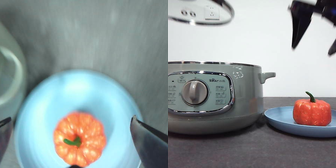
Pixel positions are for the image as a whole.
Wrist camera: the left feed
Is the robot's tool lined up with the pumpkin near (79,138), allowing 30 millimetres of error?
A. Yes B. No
B
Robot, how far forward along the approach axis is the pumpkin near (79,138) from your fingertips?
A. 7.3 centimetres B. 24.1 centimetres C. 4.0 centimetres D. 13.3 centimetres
A
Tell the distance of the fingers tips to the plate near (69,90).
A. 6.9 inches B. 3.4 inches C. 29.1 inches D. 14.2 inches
A
